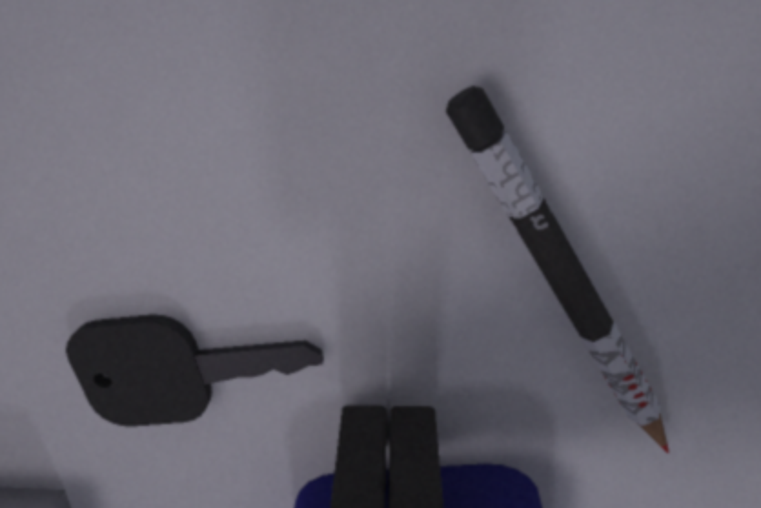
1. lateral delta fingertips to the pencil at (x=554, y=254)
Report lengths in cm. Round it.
3 cm to the right.
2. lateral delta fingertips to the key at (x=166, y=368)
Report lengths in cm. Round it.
5 cm to the left.
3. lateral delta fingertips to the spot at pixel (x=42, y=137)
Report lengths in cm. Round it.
6 cm to the left.
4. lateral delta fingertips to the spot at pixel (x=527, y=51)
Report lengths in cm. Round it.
2 cm to the right.
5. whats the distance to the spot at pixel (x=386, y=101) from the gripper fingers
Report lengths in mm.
Close to 73 mm.
